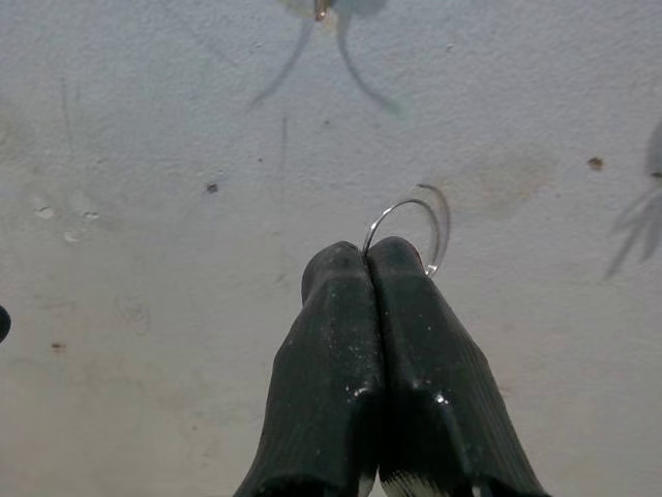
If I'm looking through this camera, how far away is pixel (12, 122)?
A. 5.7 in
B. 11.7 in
B
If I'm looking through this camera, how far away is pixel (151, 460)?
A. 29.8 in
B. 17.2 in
B
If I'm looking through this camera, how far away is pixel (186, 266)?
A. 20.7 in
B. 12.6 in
B
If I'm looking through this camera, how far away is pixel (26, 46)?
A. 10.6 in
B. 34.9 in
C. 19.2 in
A
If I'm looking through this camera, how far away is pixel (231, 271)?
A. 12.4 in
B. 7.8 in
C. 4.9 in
A
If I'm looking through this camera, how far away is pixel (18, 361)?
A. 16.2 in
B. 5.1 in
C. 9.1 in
A
